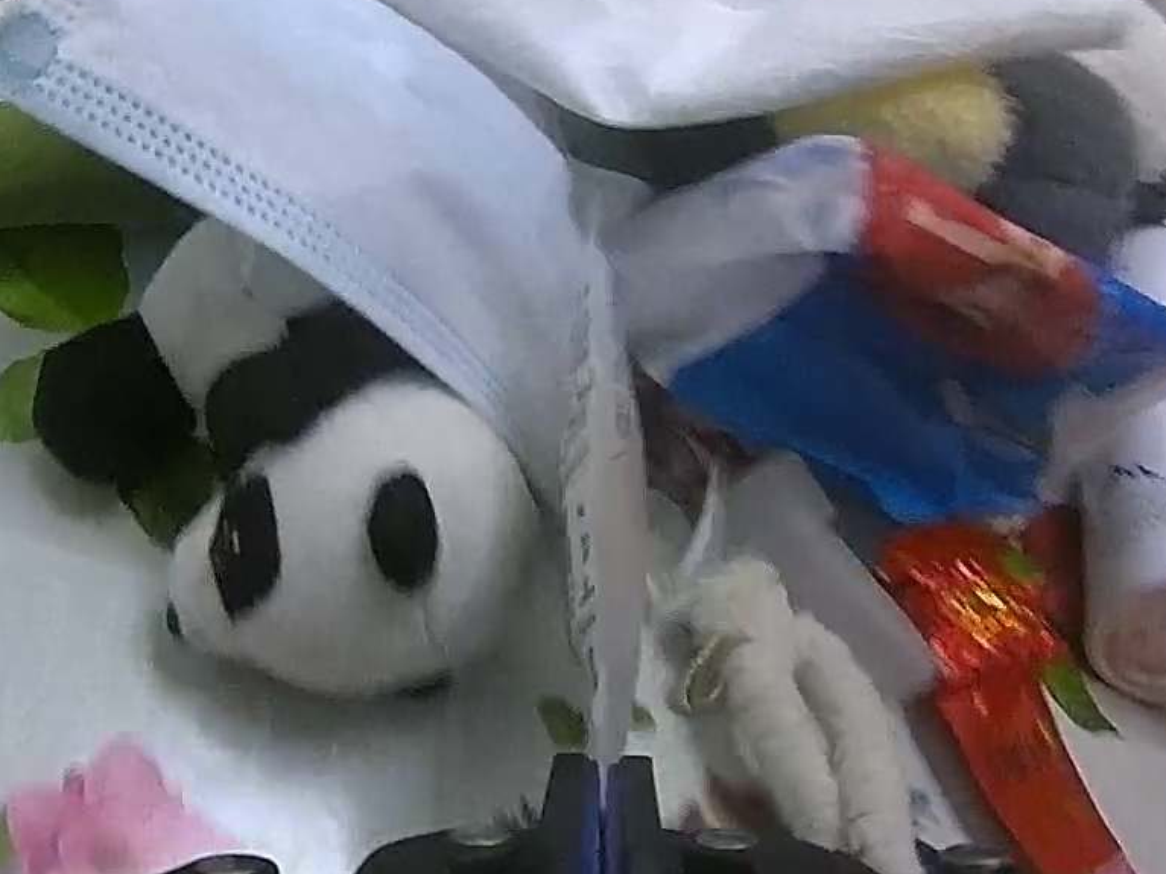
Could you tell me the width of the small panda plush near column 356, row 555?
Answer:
62 mm
